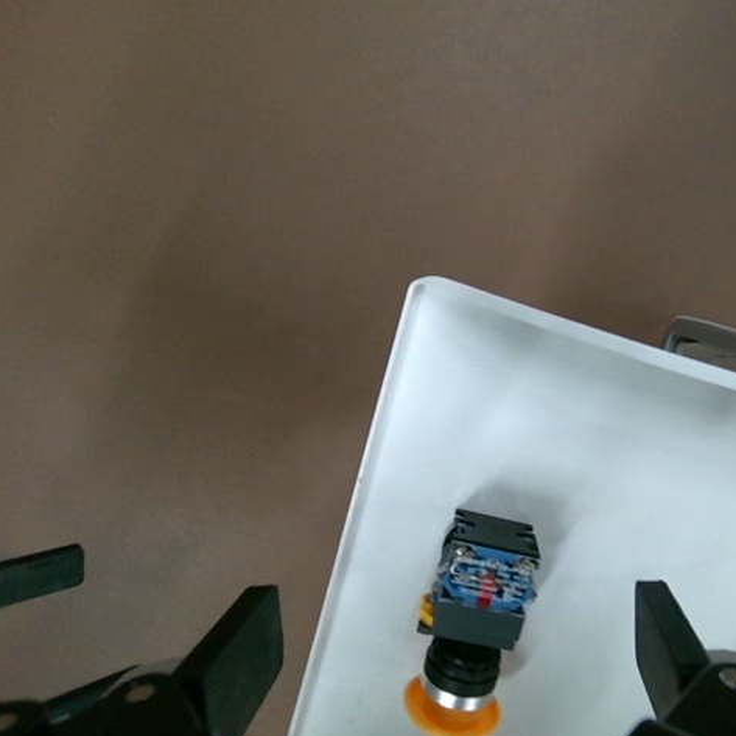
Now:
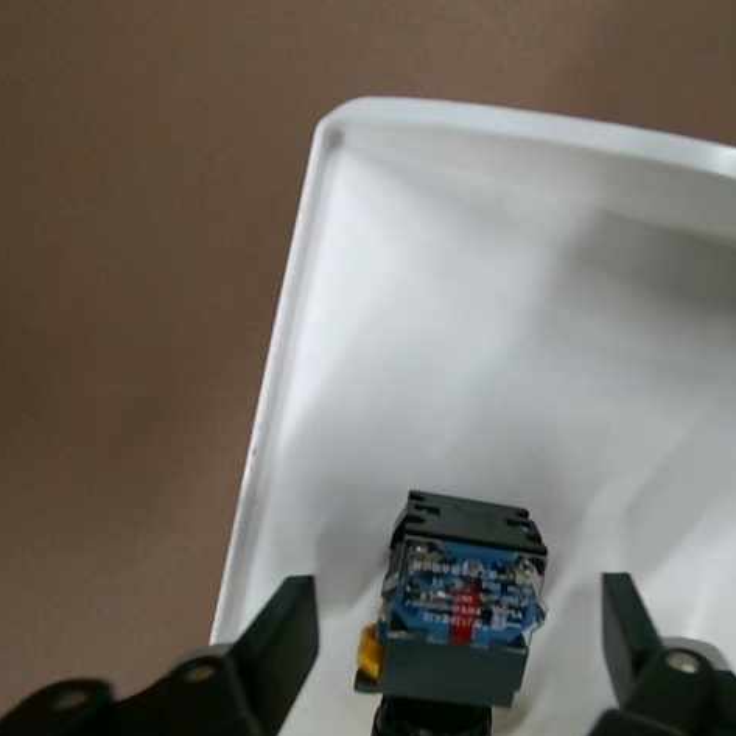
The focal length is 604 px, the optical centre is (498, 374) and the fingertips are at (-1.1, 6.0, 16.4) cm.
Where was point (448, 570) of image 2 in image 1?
[477, 563]
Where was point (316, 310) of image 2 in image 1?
[404, 391]
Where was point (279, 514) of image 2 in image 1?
[372, 518]
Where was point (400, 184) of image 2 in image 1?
[462, 315]
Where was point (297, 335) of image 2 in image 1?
[391, 407]
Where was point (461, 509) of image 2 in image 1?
[488, 524]
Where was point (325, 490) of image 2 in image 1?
[404, 505]
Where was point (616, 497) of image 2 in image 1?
[595, 521]
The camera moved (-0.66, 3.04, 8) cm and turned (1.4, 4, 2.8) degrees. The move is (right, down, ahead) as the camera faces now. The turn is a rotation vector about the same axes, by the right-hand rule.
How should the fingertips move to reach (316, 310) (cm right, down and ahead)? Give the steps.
Same point in image 1: (404, 391)
Lens distortion: small
With the camera's turn undone = (404, 391) rotated by (-1.4, -4, -2.8) degrees = (361, 412)
Disparity in y = 412 − 310 = 102 px
Pixels from centre = 412 − 374 = 38 px
Depth = (focal length × move down − pixels from centre × move ahead) / disparity = (604 × 3.04 − 38 × 8) / 102 = (1836.16 − 304) / 102 = 1532.16 / 102 = 15.0 cm
Right of the camera = (x − centre x) × depth / focal length = (316 − 498) × 15.0 / 604 = -4.5 cm
Down from the camera = (y − centre y) × depth / focal length = (310 − 374) × 15.0 / 604 = -1.6 cm
Offset = (right, down, depth) − fingertips = (-4.5, -1.6, 15.0) − (-1.1, 6.0, 16.4) = (-3.4, -7.6, -1.4) cm
Between the fingers? no
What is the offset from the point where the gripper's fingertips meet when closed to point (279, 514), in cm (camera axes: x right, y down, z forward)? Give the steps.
Same point in image 1: (372, 518)
Lens distortion: small
With the camera's turn undone = (372, 518) rotated by (-1.4, -4, -2.8) degrees = (334, 543)
Disparity in x = 334 − 279 = 55 px
Pixels from centre = 334 − 498 = -164 px
Depth = (focal length × move right − pixels from centre × move ahead) / disparity = (604 × (-0.66) − (-164) × 8) / 55 = (-398.64 − (-1312)) / 55 = 913.36 / 55 = 16.6 cm
Right of the camera = (x − centre x) × depth / focal length = (279 − 498) × 16.6 / 604 = -6.0 cm
Down from the camera = (y − centre y) × depth / focal length = (514 − 374) × 16.6 / 604 = 3.8 cm
Offset = (right, down, depth) − fingertips = (-6.0, 3.8, 16.6) − (-1.1, 6.0, 16.4) = (-4.9, -2.2, 0.2) cm
Between the fingers? no
